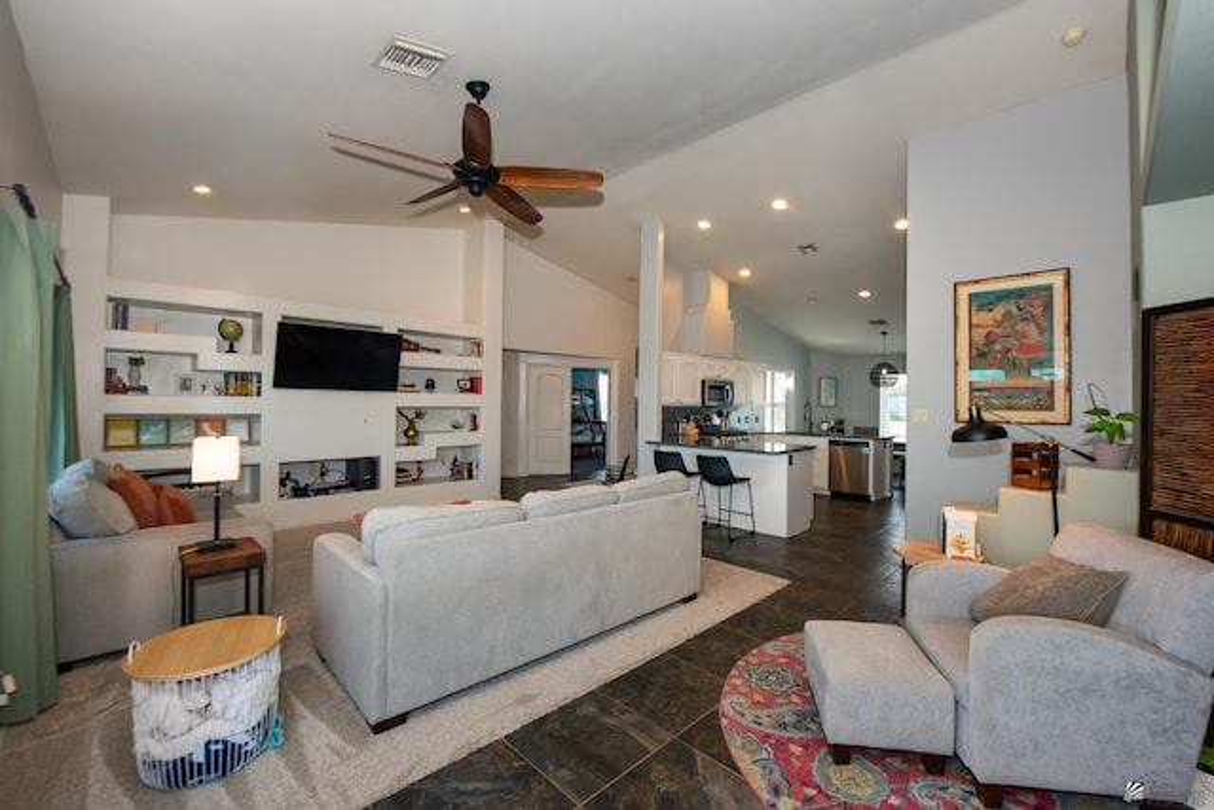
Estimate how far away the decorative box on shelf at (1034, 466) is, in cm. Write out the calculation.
Edges: (1010, 464), (1058, 464)
Real size: about 28.6 cm
Size in the image = 1058 - 1010 = 48 px
Focal length: about 520 px
Distance = focal length * real size / size in the image = 520 * 28.6 / 48 = 309.8 cm
